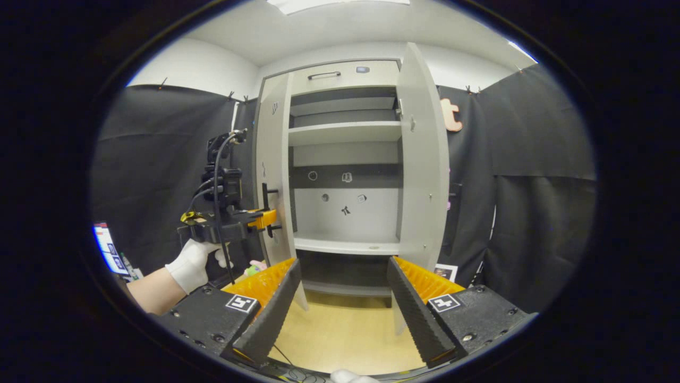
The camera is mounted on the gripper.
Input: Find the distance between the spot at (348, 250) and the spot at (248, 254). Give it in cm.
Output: About 98.2 centimeters apart.
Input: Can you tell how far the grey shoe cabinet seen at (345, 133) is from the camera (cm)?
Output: 57.2 centimeters, roughly.
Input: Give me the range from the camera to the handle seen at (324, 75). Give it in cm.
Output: That's 47.0 centimeters.
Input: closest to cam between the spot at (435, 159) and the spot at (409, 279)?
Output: The spot at (409, 279) is closer to the camera.
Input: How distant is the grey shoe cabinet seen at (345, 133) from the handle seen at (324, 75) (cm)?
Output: Around 27.2 centimeters.
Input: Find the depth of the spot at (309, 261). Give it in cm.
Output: 85.8 centimeters or so.
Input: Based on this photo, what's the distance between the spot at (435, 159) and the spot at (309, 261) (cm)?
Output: It comes to 84.9 centimeters.
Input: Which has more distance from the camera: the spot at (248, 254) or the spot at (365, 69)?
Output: The spot at (248, 254), by depth.
